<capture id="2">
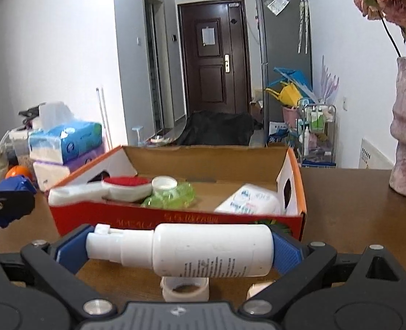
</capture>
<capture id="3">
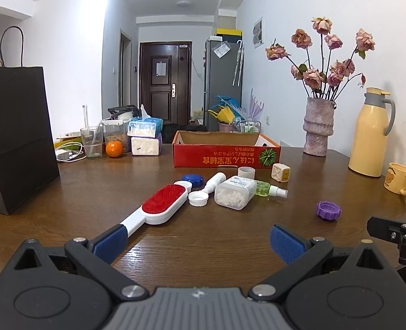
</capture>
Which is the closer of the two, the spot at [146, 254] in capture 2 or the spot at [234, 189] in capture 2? The spot at [146, 254] in capture 2
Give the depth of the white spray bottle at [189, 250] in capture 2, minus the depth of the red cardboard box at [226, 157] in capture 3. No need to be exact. -21 inches
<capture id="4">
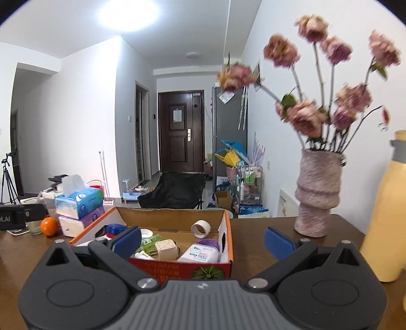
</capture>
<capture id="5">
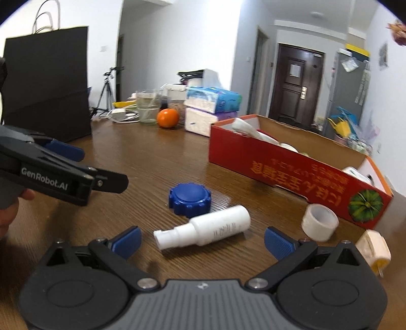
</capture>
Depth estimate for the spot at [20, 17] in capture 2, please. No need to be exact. 100 inches
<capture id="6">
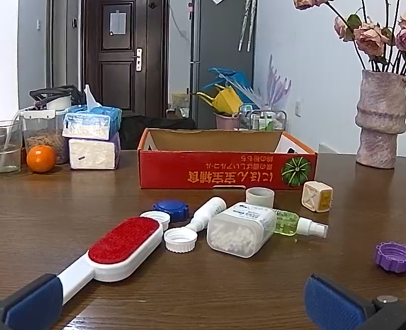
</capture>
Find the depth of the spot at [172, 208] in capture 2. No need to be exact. 16 inches
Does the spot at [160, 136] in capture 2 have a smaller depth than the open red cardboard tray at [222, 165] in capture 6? Nope
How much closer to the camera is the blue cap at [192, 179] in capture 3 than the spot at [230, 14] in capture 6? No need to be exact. 106 inches
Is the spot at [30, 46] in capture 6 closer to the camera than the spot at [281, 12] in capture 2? Nope
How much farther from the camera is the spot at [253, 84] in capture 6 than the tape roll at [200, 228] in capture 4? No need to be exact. 113 inches
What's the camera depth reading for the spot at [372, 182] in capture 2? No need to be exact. 18 inches
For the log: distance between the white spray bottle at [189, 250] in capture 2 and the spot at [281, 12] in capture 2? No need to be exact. 119 inches
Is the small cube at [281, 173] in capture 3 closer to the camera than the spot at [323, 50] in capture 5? Yep
